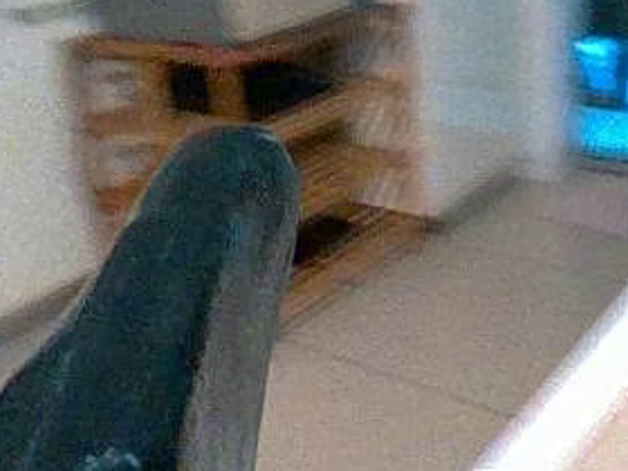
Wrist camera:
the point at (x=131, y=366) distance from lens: 6 cm
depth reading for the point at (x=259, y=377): 9 cm
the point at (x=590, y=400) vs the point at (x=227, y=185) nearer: The point at (x=227, y=185)
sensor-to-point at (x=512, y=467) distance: 29 cm
